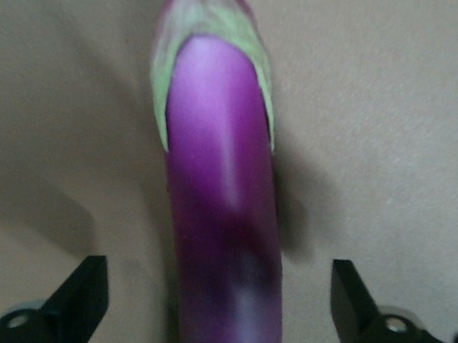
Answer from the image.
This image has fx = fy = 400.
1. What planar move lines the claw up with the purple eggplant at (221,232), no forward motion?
right: 0.4cm / up: 3.8cm
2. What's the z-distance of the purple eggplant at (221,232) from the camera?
roughly 11.5cm
